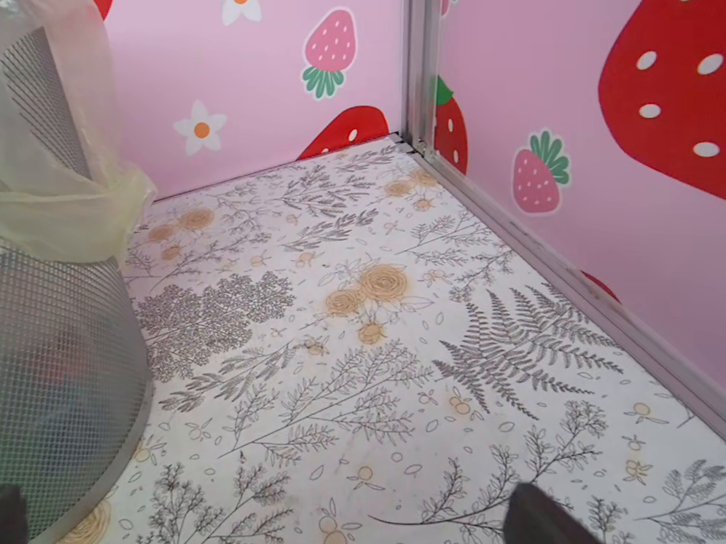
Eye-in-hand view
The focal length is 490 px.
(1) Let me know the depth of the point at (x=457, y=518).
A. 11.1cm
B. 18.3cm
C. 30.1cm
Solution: C.
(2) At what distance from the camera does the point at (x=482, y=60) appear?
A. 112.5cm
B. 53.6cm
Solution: B.
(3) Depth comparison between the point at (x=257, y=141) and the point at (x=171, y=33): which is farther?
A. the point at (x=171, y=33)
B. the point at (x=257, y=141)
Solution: B.
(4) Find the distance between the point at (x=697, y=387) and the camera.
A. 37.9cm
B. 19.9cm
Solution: A.
